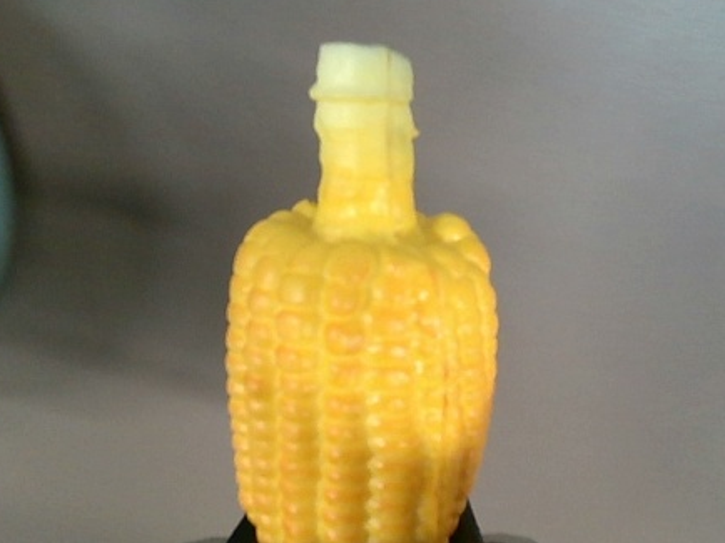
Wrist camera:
Where along the depth axis is pixel [97, 161], counting from the camera? Reply in plain English. The camera sees pixel [97, 161] at a depth of 13.4 inches.
Please give distance of pixel [694, 99] from pixel [174, 480]. Reply in plain English. The estimated distance from pixel [174, 480] to pixel [694, 99] is 14.9 inches.
Kindly provide the distance between pixel [134, 334] and pixel [532, 345]. Reply in plain English. A straight line from pixel [134, 334] to pixel [532, 345] would be 9.0 inches long.
Which is farther away in this picture, pixel [532, 345] or pixel [174, 480]? Reply in plain English. Out of pixel [532, 345] and pixel [174, 480], the one further from the camera is pixel [174, 480].
How much distance separates the camera from pixel [694, 99]? Reply in plain English. The range from the camera to pixel [694, 99] is 10.7 inches.
